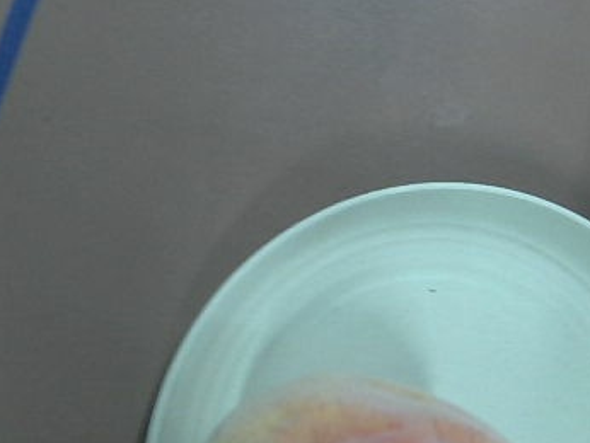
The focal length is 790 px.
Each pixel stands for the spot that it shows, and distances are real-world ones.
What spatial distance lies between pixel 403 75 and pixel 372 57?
1.6cm

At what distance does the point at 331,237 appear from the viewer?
31.9 centimetres

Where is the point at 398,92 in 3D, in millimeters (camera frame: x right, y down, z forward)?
(45, -56, 342)

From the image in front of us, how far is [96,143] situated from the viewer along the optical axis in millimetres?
330

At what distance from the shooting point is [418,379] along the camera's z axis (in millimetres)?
337

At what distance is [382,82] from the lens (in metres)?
0.342

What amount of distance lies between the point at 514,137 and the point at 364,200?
0.083 metres

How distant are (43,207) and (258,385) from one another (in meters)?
0.116

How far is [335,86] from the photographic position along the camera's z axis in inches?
13.39

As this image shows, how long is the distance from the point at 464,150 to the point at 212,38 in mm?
120

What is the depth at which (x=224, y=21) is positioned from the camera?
336mm

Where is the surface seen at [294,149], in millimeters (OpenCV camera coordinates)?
(0, -31, 338)

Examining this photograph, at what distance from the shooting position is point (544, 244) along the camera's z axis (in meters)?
0.333

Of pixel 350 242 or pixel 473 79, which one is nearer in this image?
pixel 350 242

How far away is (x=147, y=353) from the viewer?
33.2 centimetres

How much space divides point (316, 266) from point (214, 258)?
0.045 meters

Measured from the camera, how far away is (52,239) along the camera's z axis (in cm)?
32.9

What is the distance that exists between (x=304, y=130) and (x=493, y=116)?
8.4 centimetres

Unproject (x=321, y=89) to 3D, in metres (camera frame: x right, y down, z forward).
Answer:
(0.011, -0.057, 0.339)
